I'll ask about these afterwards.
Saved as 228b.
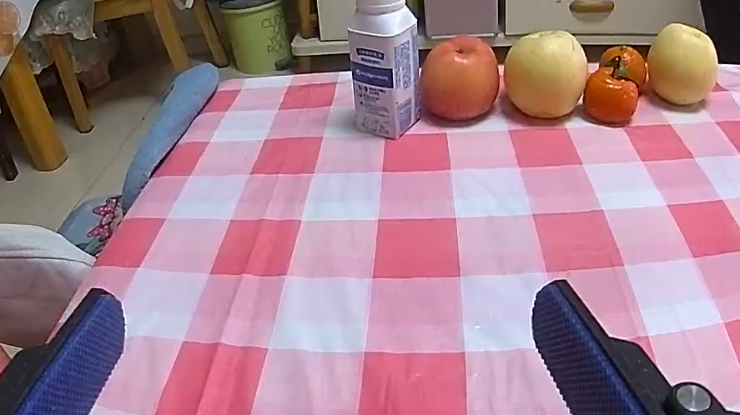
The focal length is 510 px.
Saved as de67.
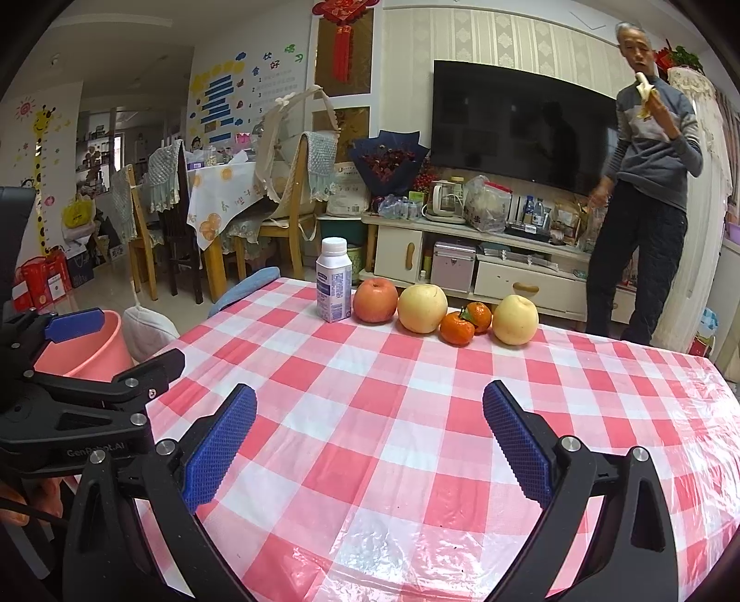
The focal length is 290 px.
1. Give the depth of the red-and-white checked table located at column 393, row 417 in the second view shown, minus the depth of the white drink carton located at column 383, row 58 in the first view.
-0.109 m
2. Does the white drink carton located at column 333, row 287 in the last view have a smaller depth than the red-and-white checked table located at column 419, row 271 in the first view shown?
no
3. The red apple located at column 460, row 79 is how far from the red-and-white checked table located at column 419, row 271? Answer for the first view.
roughly 0.186 m
